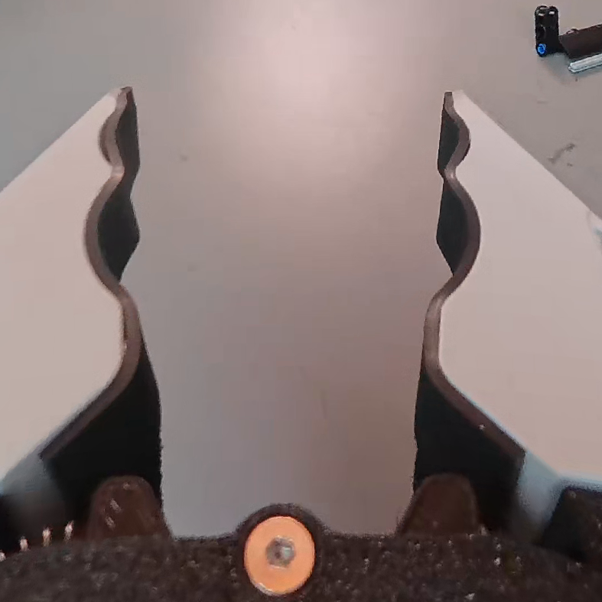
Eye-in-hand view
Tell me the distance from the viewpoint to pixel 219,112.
10.4 inches
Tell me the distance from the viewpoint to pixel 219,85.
10.7 inches
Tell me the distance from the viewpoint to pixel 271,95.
10.6 inches
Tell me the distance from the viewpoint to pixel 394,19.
11.6 inches
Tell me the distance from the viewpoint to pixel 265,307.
8.6 inches
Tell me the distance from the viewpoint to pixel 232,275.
8.9 inches
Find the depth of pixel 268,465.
7.7 inches
